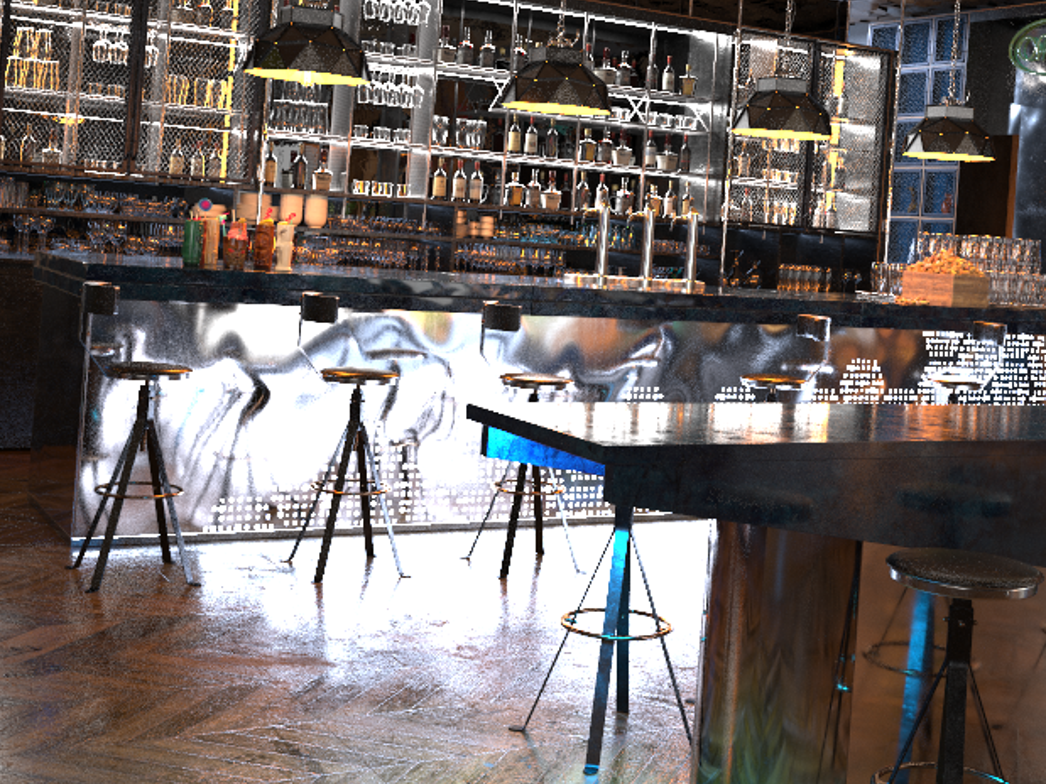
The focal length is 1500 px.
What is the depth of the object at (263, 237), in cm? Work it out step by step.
Endpoints: (266, 211), (264, 270)
Real size ≈ 27.1 cm
Size in the image = √((266 − 264)² + (270 − 211)²) = 59 px
Distance from the camera = focal length × real size / size in the image = 1500 × 27.1 / 59 = 689.0 cm
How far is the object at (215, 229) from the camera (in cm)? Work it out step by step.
Endpoints: (214, 201), (201, 268)
Real size ≈ 30.7 cm
Size in the image = √((214 − 201)² + (268 − 201)²) = 68 px
Distance from the camera = focal length × real size / size in the image = 1500 × 30.7 / 68 = 677.2 cm
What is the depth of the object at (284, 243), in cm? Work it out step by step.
Endpoints: (286, 220), (281, 272)
Real size ≈ 23.5 cm
Size in the image = √((286 − 281)² + (272 − 220)²) = 52 px
Distance from the camera = focal length × real size / size in the image = 1500 × 23.5 / 52 = 677.9 cm
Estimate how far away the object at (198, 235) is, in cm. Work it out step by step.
Endpoints: (199, 203), (199, 267)
Real size ≈ 28.5 cm
Size in the image = 267 − 203 = 64 px
Distance from the camera = focal length × real size / size in the image = 1500 × 28.5 / 64 = 668.0 cm
